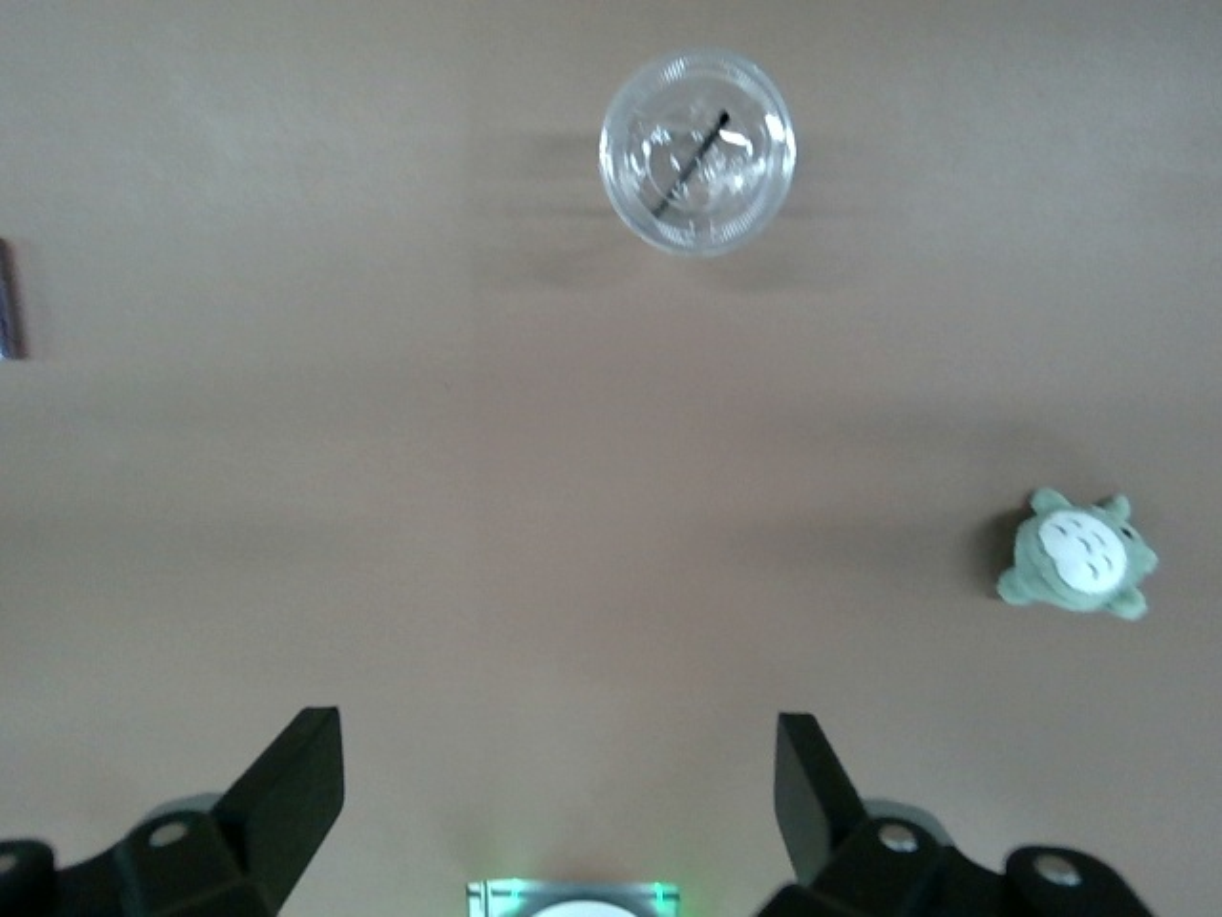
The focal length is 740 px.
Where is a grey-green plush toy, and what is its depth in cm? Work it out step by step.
Location: (1079, 554)
Edges: (1017, 543), (1157, 562)
Span in the image = √((1157 − 1017)² + (562 − 543)²) = 141 px
True span ≈ 10.7 cm
Depth = focal length × true span ÷ span in the image = 740 × 10.7 ÷ 141 = 56.2 cm
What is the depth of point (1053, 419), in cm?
55.1
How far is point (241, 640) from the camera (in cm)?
60.1
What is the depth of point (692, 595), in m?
0.59
